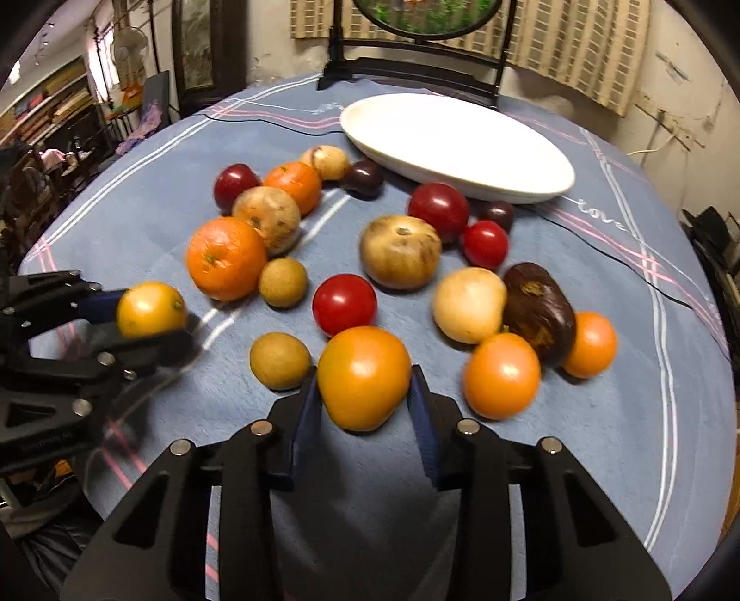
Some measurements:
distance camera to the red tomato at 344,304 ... 12.4 cm
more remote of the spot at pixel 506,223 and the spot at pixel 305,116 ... the spot at pixel 305,116
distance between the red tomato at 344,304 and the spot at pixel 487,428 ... 7.7 cm
